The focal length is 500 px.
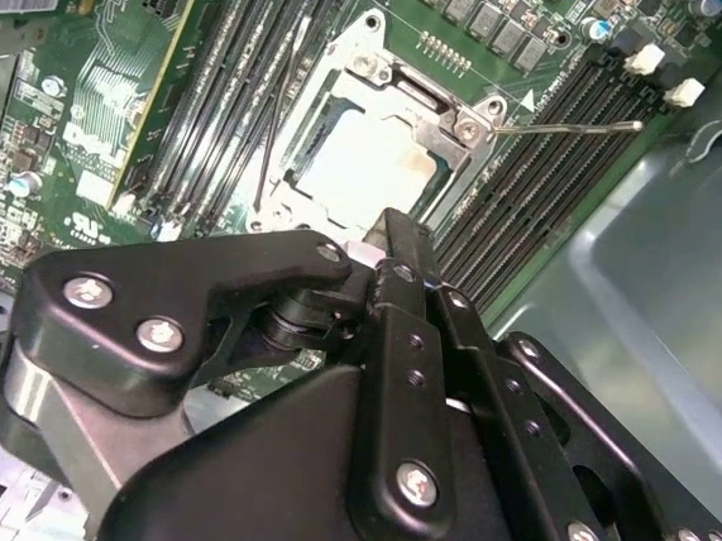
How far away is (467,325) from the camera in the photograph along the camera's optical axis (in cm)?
11.8

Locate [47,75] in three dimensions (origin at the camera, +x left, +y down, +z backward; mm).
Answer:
(122, -76, -193)

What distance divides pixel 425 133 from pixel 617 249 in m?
0.090

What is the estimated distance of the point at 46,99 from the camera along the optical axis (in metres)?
0.198

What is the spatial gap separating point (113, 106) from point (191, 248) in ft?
0.468

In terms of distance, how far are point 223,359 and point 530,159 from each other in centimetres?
15.8

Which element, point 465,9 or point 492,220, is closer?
point 465,9

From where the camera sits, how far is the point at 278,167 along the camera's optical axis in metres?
0.206

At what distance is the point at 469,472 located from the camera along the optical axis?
7.9 centimetres

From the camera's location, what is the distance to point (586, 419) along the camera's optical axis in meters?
0.103

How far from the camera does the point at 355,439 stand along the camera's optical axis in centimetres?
7.2

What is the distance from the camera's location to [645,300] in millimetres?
173

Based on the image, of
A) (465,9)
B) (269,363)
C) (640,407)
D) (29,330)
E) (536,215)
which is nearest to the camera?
(29,330)

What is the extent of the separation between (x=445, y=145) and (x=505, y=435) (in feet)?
0.457

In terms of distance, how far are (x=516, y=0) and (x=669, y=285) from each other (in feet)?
0.373

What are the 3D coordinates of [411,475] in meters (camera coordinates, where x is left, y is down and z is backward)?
(-0.006, 0.026, -0.064)

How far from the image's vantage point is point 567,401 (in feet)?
0.349

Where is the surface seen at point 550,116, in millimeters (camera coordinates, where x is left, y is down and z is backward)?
(-75, -61, -195)

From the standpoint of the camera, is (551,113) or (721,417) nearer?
(721,417)

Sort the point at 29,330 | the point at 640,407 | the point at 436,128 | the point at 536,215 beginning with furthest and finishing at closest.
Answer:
the point at 536,215 > the point at 436,128 > the point at 640,407 > the point at 29,330

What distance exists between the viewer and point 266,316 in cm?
10.7

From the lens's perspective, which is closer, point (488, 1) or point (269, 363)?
point (269, 363)

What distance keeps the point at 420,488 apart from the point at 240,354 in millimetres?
53
